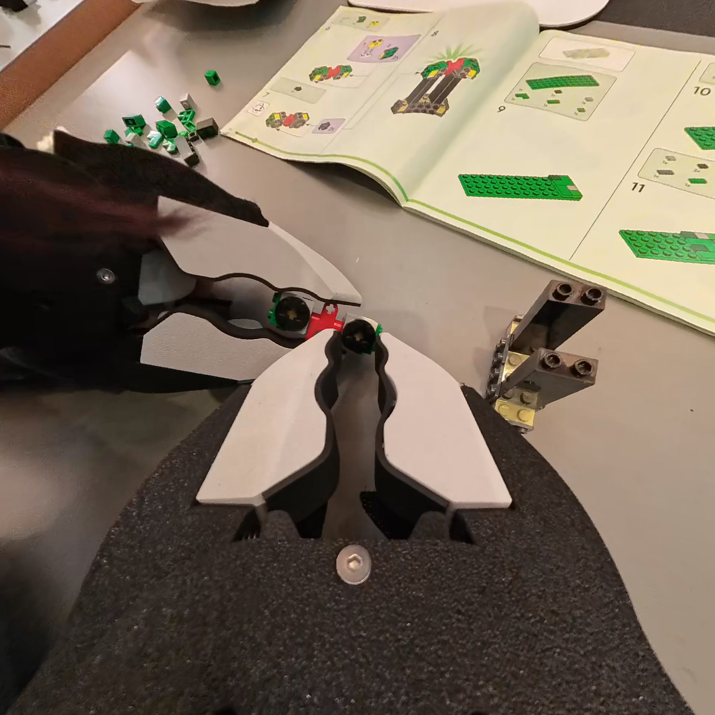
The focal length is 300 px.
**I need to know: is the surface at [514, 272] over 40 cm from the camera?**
no

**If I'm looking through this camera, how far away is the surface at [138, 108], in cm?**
30.3 cm

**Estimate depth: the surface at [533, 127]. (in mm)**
193 mm

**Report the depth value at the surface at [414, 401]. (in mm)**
89 mm

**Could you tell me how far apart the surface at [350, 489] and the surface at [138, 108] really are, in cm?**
41.4 cm

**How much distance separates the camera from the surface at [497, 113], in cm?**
20.2 cm

